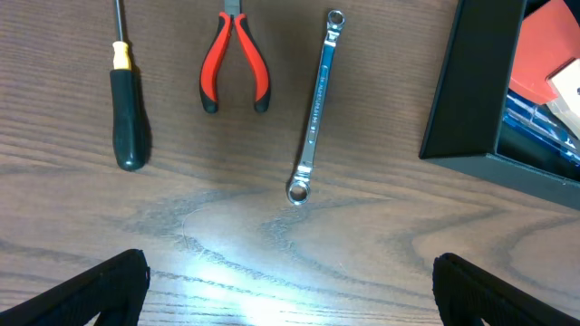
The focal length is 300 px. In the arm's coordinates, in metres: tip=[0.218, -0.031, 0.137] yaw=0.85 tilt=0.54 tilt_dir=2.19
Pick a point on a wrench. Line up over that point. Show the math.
Wrench: pixel (299, 185)
Where the gripper would land: (265, 217)
Offset right in the picture ≈ 0.026 m
Offset up in the picture ≈ 0.026 m
Picture right, in the arm's axes = (cos(yaw), sin(yaw)) = (cos(0.85), sin(0.85)) = (0.660, 0.751)
Picture up, in the arm's axes = (-sin(yaw), cos(yaw)) = (-0.751, 0.660)
Move = offset right × picture right + offset up × picture up = 0.026 × (0.660, 0.751) + 0.026 × (-0.751, 0.660) = (-0.002, 0.037) m
Target = tip + move = (0.218, -0.031) + (-0.002, 0.037) = (0.216, 0.006) m
Length of the move = √((-0.002)² + 0.037²) = 0.037 m
Lined up already (within 0.02 m)? 0.037 ≥ 0.02, so no
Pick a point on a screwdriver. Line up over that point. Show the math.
Screwdriver: pixel (130, 118)
Where the gripper would land: (265, 217)
Offset right in the picture ≈ -0.101 m
Offset up in the picture ≈ 0.074 m
Picture right, in the arm's axes = (cos(yaw), sin(yaw)) = (cos(0.85), sin(0.85)) = (0.660, 0.751)
Picture up, in the arm's axes = (-sin(yaw), cos(yaw)) = (-0.751, 0.660)
Move = offset right × picture right + offset up × picture up = -0.101 × (0.660, 0.751) + 0.074 × (-0.751, 0.660) = (-0.122, -0.027) m
Target = tip + move = (0.218, -0.031) + (-0.122, -0.027) = (0.096, -0.058) m
Length of the move = √((-0.122)² + (-0.027)²) = 0.125 m
Lined up already (within 0.02 m)? 0.125 ≥ 0.02, so no
